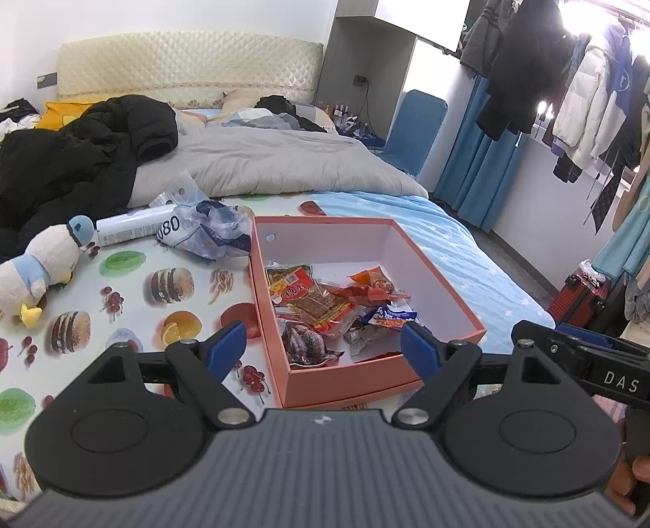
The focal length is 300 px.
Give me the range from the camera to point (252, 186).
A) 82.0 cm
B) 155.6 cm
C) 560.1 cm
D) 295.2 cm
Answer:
A
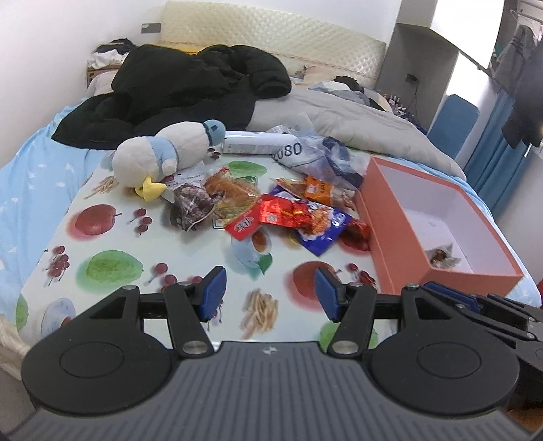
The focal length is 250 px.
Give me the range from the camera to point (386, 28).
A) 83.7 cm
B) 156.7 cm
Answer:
B
